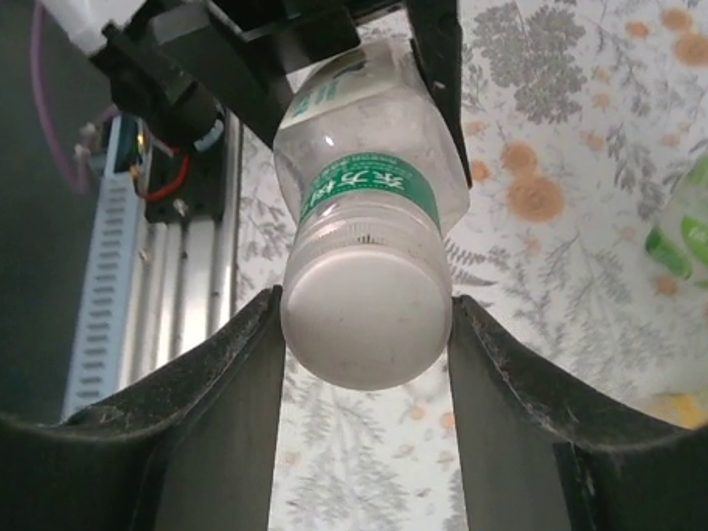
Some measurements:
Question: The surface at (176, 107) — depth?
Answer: Estimated at 0.501 m.

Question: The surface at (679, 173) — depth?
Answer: Estimated at 0.494 m.

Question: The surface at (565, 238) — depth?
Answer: Estimated at 0.485 m.

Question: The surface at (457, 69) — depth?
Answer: Estimated at 0.227 m.

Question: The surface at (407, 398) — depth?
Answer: Estimated at 0.453 m.

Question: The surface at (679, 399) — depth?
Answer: Estimated at 0.375 m.

